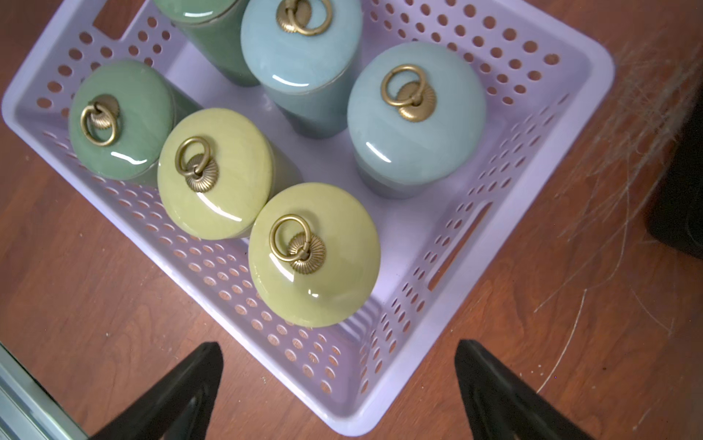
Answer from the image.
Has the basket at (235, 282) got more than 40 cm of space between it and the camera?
No.
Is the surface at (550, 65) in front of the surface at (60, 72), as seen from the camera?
Yes.
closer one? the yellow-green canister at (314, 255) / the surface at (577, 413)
The yellow-green canister at (314, 255).
